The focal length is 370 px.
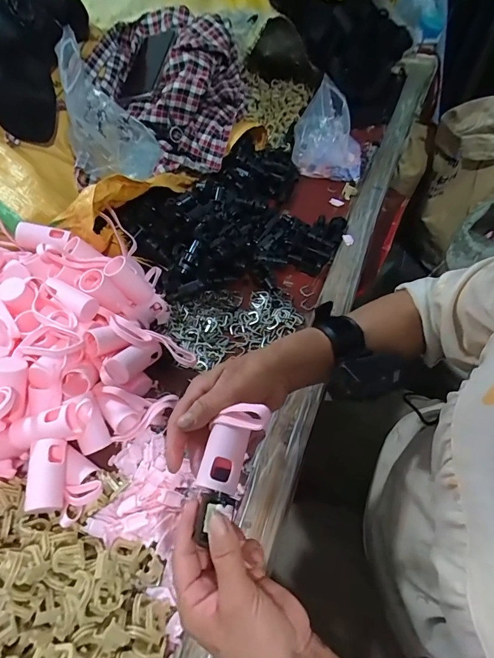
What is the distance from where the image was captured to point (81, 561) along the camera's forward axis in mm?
311

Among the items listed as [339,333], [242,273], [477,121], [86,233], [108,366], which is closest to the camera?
[339,333]

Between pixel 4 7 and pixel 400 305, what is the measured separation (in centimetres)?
63.4

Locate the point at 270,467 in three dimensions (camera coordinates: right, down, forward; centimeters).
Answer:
(2.5, 14.2, 38.4)

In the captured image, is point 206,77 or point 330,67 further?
point 330,67

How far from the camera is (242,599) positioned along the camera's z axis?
0.752 feet

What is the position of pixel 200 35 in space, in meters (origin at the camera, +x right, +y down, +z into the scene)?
(-0.082, -0.518, 0.660)

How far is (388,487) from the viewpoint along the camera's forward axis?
0.41 meters

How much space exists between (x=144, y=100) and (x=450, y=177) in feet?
3.06

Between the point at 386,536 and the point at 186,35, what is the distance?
835 millimetres

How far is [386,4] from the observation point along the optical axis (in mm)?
899

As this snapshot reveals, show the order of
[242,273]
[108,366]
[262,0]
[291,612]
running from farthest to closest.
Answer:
1. [262,0]
2. [242,273]
3. [108,366]
4. [291,612]

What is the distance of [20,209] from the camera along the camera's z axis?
1.661 feet

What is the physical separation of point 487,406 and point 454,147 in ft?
3.37

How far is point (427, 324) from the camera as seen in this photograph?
368 mm

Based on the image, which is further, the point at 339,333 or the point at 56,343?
the point at 56,343

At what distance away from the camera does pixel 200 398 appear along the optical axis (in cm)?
30.0

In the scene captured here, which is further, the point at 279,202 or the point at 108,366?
the point at 279,202

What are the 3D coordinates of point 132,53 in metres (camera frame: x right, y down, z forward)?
(-0.212, -0.511, 0.693)

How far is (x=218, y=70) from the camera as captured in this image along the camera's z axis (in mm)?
680

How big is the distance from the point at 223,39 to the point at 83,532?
2.609ft

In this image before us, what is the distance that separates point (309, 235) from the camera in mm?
591

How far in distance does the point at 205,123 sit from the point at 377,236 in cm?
47.0
